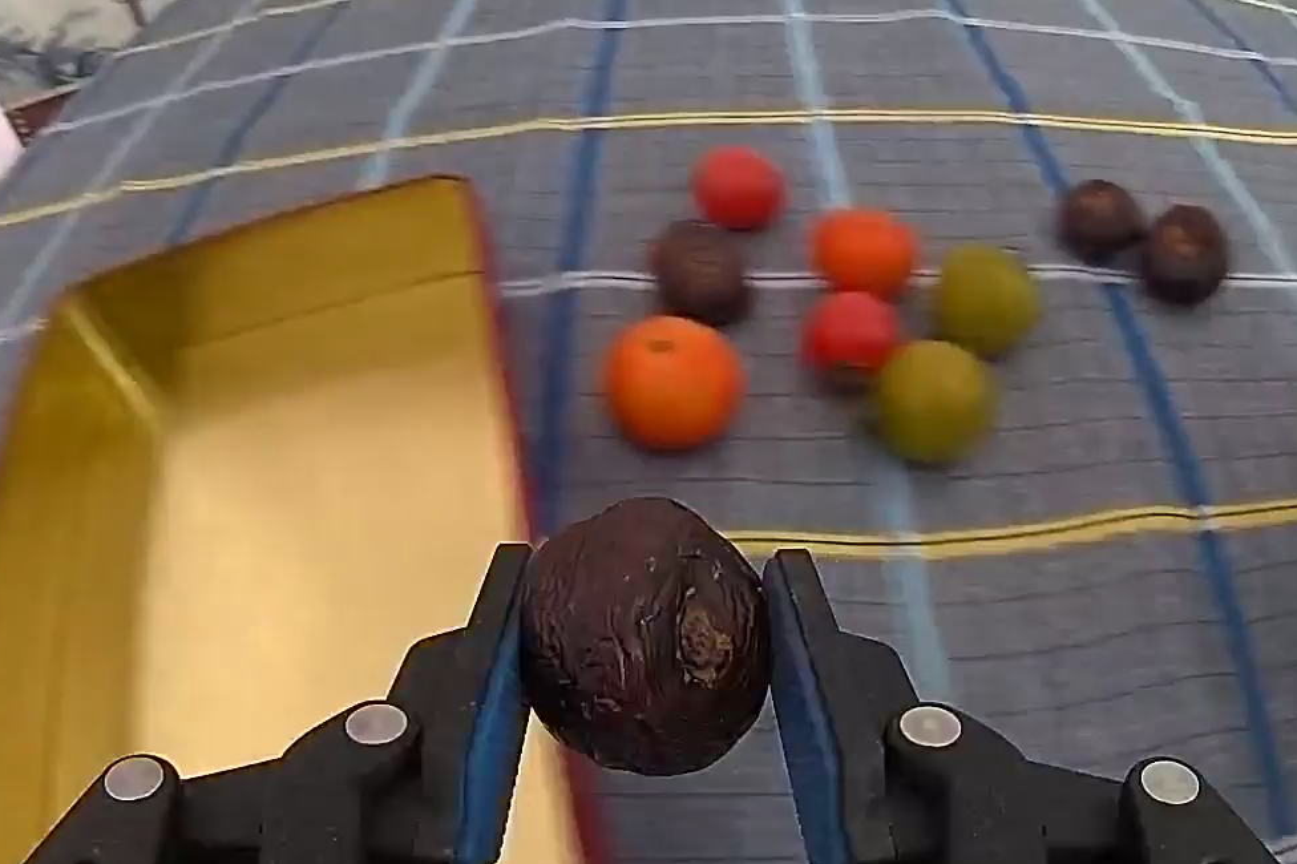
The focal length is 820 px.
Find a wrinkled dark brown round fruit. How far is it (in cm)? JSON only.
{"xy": [641, 610], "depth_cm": 9.9}
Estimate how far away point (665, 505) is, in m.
0.114
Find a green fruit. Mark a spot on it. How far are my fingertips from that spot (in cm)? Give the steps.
Where the fingertips would meet: pixel (646, 569), depth ≈ 13.1 cm
Green fruit: pixel (936, 395), depth ≈ 21.8 cm
Forward = object depth - fingertip depth = 21.8 - 13.1 = 8.7 cm
Right of the fingertips ≈ 8.0 cm
Down from the fingertips ≈ -2.4 cm
Straight-line distance = sqrt(forward^2 + right^2 + down^2) = sqrt(8.7^2 + 8.0^2 + (-2.4)^2) = 12.1 cm
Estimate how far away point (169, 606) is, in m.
0.222
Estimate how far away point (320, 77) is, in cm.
44.4
